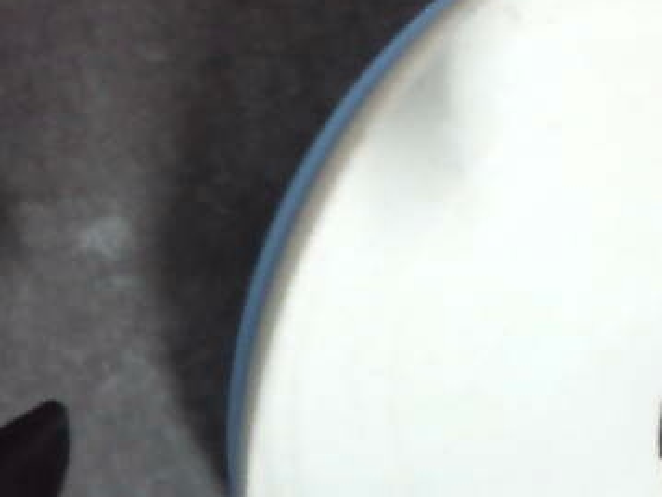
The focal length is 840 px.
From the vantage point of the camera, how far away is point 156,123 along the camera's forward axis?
6.32 inches

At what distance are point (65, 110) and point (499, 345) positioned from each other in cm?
11.0

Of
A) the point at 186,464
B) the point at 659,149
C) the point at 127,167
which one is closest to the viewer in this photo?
the point at 127,167

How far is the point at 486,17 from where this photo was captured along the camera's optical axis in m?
0.163

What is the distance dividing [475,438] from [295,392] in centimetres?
5.8

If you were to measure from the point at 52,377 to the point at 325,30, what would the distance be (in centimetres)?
8.6

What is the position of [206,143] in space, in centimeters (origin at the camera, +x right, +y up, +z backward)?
(-2.4, 2.1, -16.5)

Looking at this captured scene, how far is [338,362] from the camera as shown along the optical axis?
18.0cm

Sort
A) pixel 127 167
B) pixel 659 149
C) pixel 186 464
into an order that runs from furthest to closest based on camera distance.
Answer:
1. pixel 659 149
2. pixel 186 464
3. pixel 127 167

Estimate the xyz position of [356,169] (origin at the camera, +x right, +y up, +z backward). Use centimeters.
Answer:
(0.5, 1.5, -16.3)

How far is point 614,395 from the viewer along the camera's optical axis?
21.5 cm

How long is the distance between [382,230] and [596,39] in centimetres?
6.4

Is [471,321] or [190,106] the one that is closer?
[190,106]

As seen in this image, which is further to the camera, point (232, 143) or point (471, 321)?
point (471, 321)

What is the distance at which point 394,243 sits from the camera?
17.8 cm

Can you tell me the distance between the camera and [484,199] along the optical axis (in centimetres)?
18.3

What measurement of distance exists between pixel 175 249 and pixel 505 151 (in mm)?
73

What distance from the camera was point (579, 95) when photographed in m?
0.186

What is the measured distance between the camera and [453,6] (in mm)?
134

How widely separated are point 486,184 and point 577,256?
3.4 centimetres

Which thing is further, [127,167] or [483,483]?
[483,483]

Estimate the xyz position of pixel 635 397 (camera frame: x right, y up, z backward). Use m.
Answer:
(0.079, -0.039, -0.218)

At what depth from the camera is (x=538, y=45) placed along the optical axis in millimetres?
174
